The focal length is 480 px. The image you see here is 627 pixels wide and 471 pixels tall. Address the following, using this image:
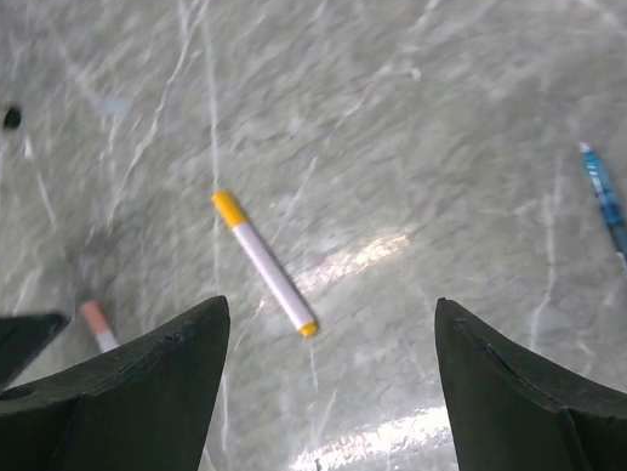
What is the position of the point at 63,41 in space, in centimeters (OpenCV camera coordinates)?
(-22.1, -17.1, 44.2)

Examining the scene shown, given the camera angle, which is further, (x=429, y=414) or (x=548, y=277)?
(x=429, y=414)

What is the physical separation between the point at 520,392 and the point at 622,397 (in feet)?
0.063

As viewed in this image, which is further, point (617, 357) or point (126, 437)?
point (617, 357)

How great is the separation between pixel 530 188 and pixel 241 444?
264 millimetres

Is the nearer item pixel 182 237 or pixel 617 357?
pixel 617 357

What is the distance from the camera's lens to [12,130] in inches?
18.53

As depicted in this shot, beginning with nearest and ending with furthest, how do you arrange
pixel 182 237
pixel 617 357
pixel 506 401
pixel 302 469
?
pixel 506 401, pixel 617 357, pixel 302 469, pixel 182 237

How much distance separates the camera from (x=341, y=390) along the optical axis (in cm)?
31.2

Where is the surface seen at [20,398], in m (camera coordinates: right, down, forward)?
(-0.046, 0.025, 0.076)

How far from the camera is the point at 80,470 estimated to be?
69 millimetres

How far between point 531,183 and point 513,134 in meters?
0.031

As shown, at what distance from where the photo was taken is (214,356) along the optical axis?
0.134 m

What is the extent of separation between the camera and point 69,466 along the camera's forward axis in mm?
67

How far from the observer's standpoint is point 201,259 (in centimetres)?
36.6

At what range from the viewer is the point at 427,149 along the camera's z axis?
0.291 m

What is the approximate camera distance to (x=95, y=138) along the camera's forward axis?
0.421 metres

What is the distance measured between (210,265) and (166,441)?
0.266 m

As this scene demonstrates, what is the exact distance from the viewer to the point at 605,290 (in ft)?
0.801

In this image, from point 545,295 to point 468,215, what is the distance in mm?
63

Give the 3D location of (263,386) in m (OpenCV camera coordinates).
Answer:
(-0.035, 0.108, 0.339)

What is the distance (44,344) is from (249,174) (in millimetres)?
194

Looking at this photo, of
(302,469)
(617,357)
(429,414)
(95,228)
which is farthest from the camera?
(95,228)
